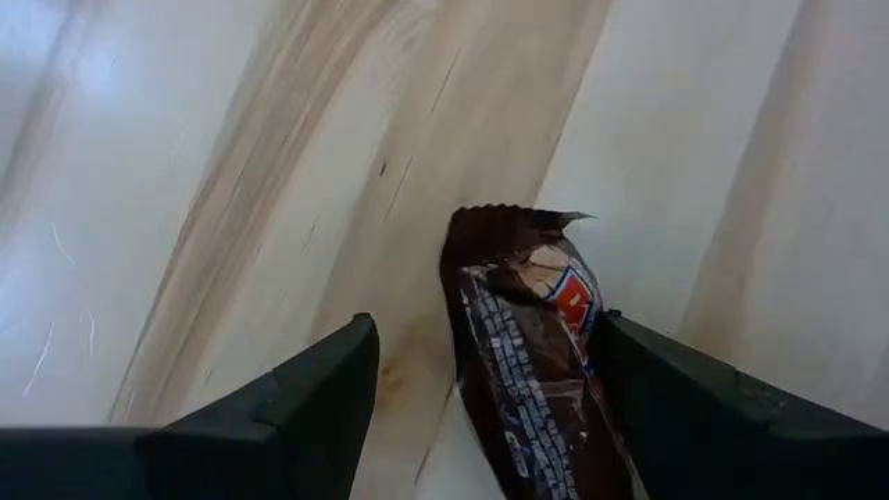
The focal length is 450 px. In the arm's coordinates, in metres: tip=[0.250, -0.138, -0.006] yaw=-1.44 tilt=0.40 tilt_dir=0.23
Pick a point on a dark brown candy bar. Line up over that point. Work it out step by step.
Dark brown candy bar: pixel (535, 363)
Spot straight below the gripper: (489, 332)
Offset right in the image ≈ 0.009 m
Offset up in the image ≈ -0.005 m
Image right, in the arm's axes = (cos(yaw), sin(yaw)) = (cos(-1.44), sin(-1.44)) = (0.130, -0.991)
Image up, in the arm's axes = (-sin(yaw), cos(yaw)) = (0.991, 0.130)
Move = offset right × image right + offset up × image up = 0.009 × (0.130, -0.991) + (-0.005) × (0.991, 0.130) = (-0.004, -0.010) m
New position = tip + move = (0.250, -0.138) + (-0.004, -0.010) = (0.246, -0.148) m
Distance to move = √((-0.004)² + (-0.010)²) = 0.011 m
Lined up before moving (within 0.02 m)? 0.011 < 0.02, so yes
